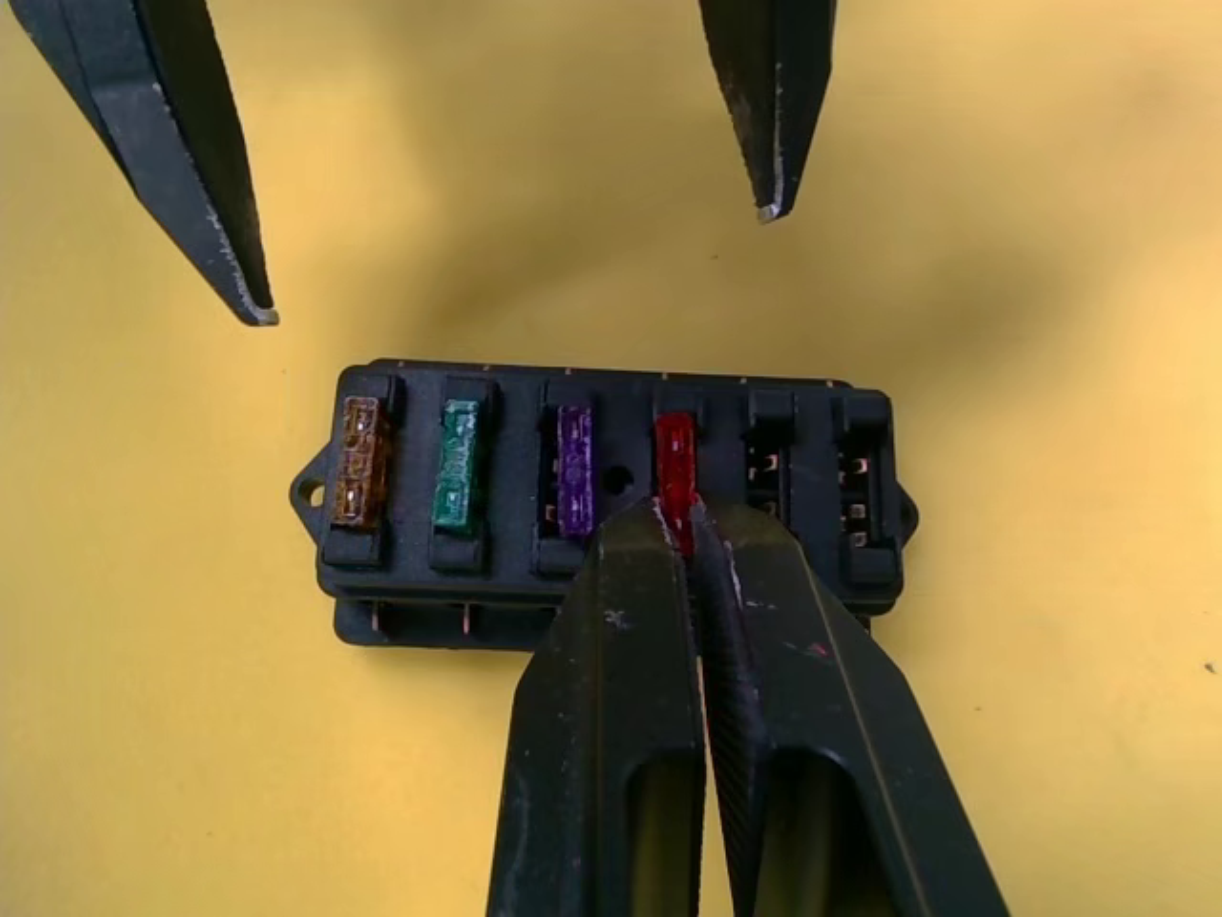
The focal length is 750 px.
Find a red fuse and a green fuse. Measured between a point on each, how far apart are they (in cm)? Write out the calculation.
Red fuse: pixel (673, 428), depth ≈ 11.6 cm
Green fuse: pixel (455, 501), depth ≈ 11.6 cm
Gap in the image plane ≈ 3.6 cm
Depth gap = 11.6 − 11.6 = 0.0 cm
Distance = √(gap in the image plane² + depth gap²) = √(3.6² + 0.0²) = 3.6 cm
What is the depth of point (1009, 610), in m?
0.13
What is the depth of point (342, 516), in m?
0.12
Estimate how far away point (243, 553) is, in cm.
12.9
